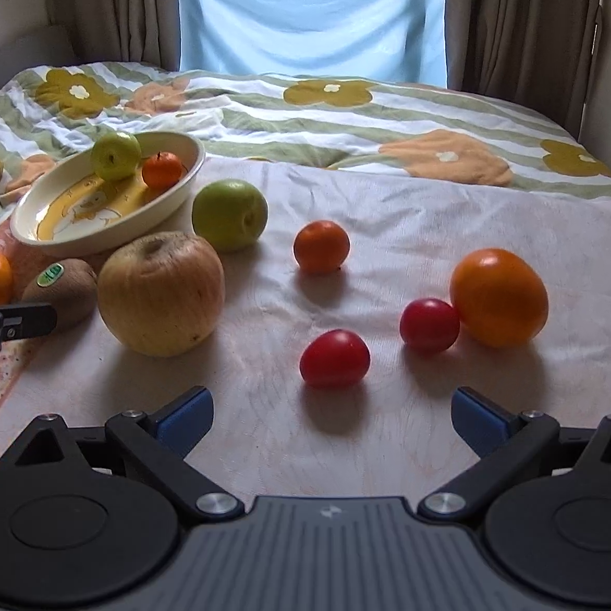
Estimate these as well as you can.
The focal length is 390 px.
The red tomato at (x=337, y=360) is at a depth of 18.8 centimeters.
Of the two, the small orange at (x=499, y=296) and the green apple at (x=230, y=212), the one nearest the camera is the small orange.
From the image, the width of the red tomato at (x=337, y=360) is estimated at 3.4 centimeters.
